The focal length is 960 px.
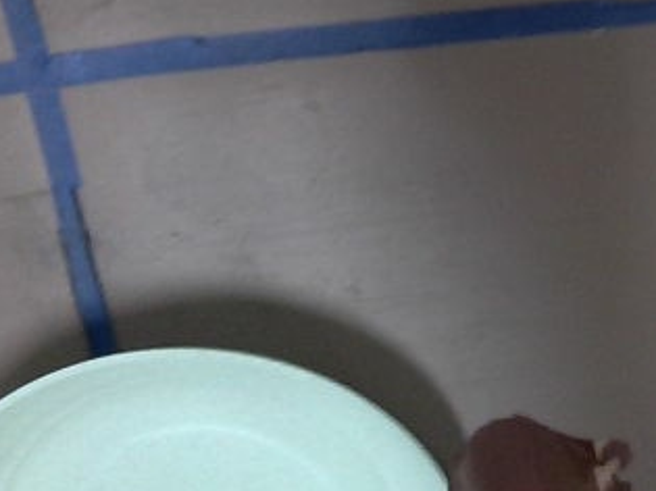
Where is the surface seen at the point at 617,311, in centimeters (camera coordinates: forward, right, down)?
(33.9, 10.4, 2.4)

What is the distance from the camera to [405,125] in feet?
1.043

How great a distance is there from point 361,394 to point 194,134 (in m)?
0.111

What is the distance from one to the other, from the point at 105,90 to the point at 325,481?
161 mm

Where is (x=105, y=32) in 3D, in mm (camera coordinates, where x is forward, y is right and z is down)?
(312, -69, -67)

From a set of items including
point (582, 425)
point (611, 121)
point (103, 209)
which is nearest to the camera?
point (611, 121)

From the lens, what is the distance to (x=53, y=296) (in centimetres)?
34.6

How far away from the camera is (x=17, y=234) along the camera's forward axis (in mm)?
339

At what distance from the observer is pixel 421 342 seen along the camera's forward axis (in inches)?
13.67

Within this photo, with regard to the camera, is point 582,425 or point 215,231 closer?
point 215,231

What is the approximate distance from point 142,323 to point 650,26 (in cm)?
20.1

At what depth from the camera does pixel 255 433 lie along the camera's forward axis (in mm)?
359

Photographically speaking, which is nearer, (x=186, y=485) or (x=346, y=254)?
(x=346, y=254)

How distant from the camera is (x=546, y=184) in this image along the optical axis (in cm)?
32.3

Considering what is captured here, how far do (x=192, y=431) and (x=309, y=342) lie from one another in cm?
5.5

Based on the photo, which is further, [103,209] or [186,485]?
[186,485]

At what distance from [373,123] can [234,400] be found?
0.112 meters

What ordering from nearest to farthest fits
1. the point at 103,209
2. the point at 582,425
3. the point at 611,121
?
the point at 611,121 → the point at 103,209 → the point at 582,425

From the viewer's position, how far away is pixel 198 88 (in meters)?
0.317

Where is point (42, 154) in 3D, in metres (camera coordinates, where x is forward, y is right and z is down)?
(0.328, -0.092, -0.029)

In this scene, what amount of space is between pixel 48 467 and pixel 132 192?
0.111 metres

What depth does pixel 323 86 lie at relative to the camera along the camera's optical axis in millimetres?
314

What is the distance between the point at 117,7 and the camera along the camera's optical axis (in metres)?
0.309
